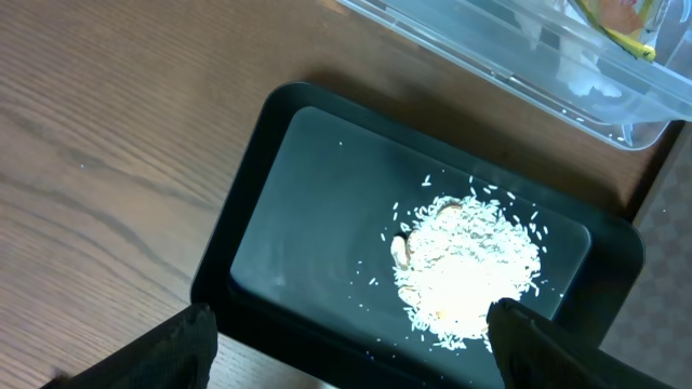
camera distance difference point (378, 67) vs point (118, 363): 20.4 centimetres
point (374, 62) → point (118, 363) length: 25.1 centimetres
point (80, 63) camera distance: 28.7 centimetres
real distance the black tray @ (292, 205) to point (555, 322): 22.4 centimetres
